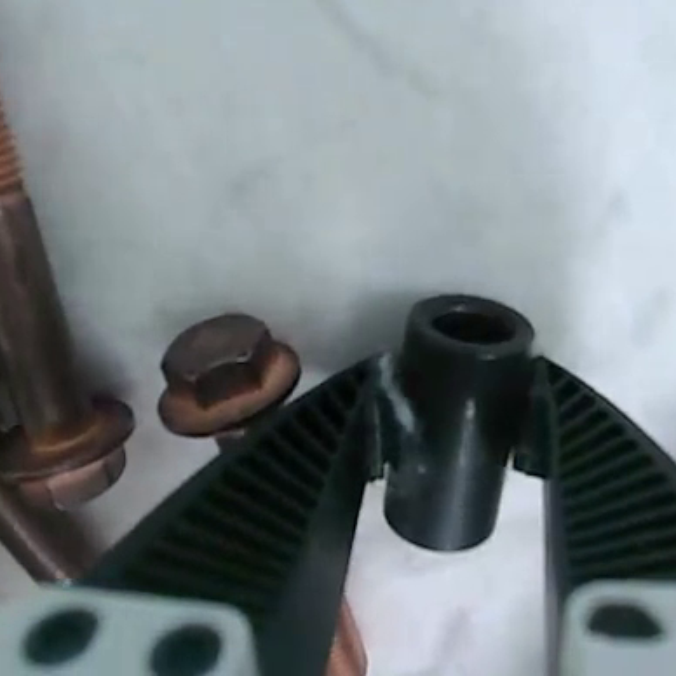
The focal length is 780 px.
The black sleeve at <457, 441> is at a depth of 10.3 cm.
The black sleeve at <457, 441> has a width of 1.9 cm.
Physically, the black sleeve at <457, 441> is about 3.6 cm in length.
